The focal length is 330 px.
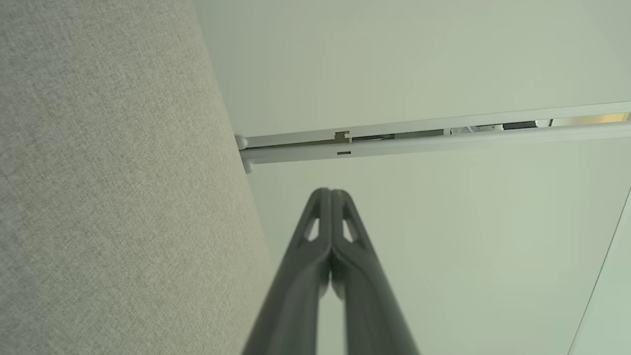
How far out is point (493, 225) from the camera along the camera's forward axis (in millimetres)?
882

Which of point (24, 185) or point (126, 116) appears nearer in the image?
point (24, 185)

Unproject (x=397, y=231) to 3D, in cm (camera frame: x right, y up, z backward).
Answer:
(23.6, -15.3, -92.9)

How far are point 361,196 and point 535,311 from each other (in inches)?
26.94

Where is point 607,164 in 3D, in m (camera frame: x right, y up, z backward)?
(0.697, 0.031, -0.752)

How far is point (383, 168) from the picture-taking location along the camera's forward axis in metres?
0.84

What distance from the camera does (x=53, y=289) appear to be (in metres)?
0.16

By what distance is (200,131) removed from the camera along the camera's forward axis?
32.3 cm

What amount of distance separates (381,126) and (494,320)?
75.3 centimetres

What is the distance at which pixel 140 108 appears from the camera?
0.766ft

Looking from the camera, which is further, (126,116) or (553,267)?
(553,267)

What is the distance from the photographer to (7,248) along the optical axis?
14.1cm

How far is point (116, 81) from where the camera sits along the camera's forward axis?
21.1 centimetres

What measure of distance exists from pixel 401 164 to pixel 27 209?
767mm

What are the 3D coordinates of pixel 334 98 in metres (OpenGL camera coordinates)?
(0.046, 0.184, -0.770)

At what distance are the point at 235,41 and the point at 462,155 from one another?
23.36 inches

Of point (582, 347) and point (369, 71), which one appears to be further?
point (582, 347)

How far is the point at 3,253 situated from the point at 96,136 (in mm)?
79

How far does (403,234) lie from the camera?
934 millimetres

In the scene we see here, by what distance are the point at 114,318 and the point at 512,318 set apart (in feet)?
3.84

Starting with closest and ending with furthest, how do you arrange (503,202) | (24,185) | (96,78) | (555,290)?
(24,185), (96,78), (503,202), (555,290)

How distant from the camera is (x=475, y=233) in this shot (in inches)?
35.55

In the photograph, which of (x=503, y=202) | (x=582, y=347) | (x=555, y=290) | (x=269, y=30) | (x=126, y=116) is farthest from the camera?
(x=582, y=347)
